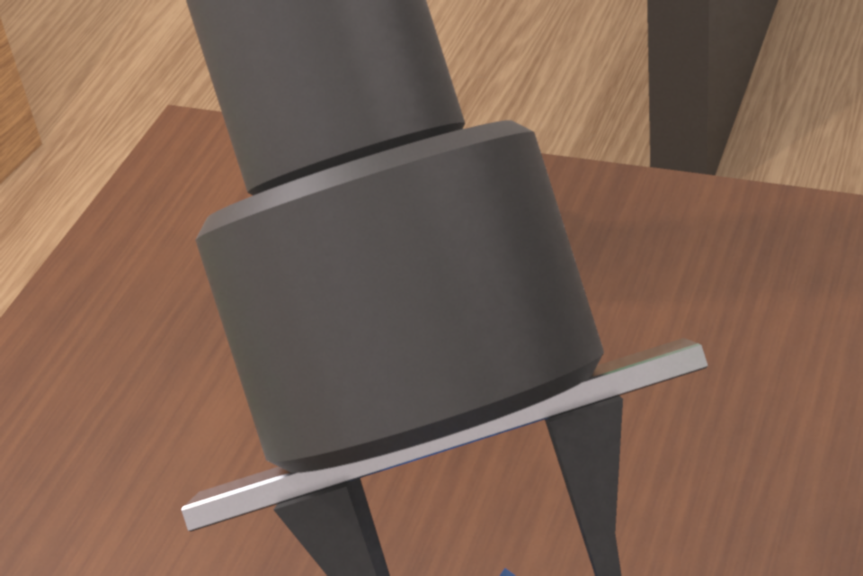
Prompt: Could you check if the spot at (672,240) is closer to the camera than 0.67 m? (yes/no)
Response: no

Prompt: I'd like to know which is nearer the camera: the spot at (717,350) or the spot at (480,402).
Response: the spot at (480,402)

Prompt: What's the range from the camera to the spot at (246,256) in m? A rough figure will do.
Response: 0.35 m

